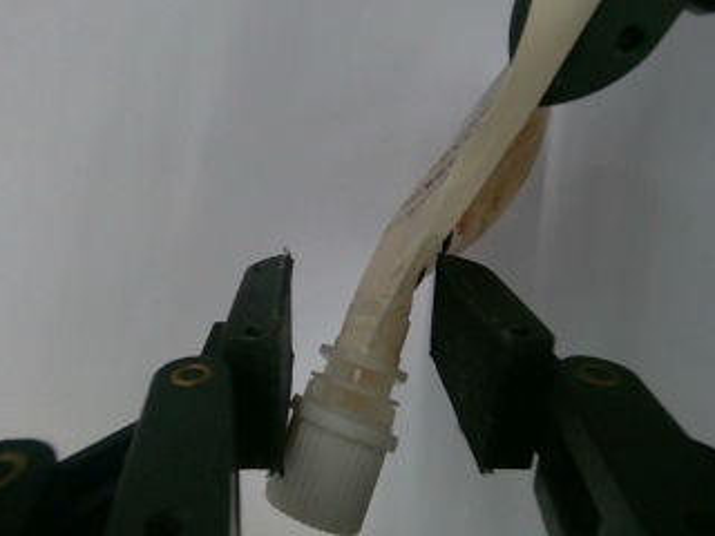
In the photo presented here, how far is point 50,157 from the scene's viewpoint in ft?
0.793

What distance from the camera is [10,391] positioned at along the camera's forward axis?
0.227m

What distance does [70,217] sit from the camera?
0.776ft

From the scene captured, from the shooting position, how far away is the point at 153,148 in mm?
237

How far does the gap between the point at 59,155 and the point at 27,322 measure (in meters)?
0.089

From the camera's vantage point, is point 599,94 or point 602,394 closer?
point 602,394

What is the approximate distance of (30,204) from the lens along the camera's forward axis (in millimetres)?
239

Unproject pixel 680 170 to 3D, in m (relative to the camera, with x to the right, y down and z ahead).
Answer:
(0.134, -0.041, 0.215)

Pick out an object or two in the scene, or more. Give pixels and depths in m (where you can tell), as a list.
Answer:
- spouted pouch (463,177)
- ribbed white screw cap (329,463): 0.088 m

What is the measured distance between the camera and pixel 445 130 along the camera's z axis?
0.742 feet

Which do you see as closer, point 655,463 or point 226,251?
point 655,463

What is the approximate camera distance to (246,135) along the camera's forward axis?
0.234m

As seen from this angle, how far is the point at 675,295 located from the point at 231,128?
0.210 m

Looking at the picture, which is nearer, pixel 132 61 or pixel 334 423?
pixel 334 423

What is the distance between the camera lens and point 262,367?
0.074 m

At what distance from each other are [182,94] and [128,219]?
0.069 metres

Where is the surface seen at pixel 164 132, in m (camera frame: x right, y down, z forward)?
(-0.098, -0.069, 0.238)

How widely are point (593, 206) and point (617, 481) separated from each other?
0.184m
